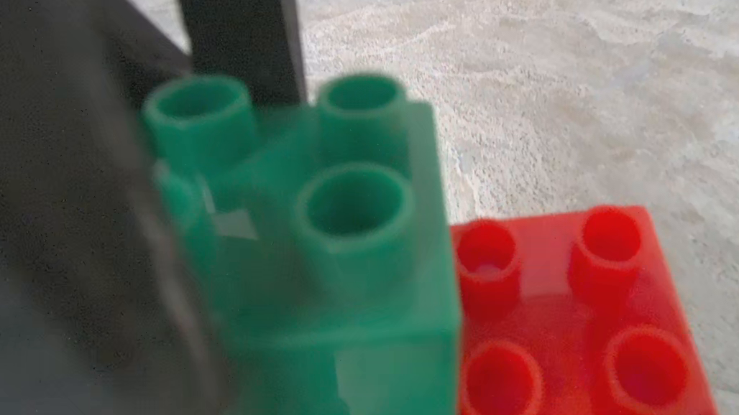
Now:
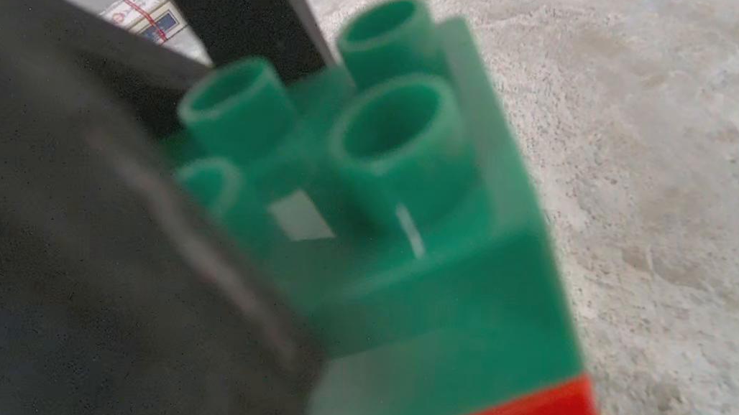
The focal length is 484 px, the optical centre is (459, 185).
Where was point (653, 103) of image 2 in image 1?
[623, 176]
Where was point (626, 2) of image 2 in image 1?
[595, 76]
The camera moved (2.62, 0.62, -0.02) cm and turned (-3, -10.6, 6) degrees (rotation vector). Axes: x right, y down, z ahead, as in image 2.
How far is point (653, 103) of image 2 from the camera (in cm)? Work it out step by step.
Match in image 1: (623, 176)
Lens distortion: small
With the camera's turn undone = (623, 176) rotated by (3, 10.6, -6) degrees = (728, 125)
Shift in x = 728 − 653 = 75 px
Pixels from centre = 728 − 459 = 269 px
Depth = (focal length × move right − pixels from centre × move ahead) / shift = (484 × 2.62 − 269 × (-0.02)) / 75 = (1268.08 − (-5.38)) / 75 = 1273.46 / 75 = 17.0 cm
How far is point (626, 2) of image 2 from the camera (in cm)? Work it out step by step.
Match in image 1: (595, 76)
Lens distortion: small, but non-square pixels can throw off triangulation
Depth ≈ 21.0 cm
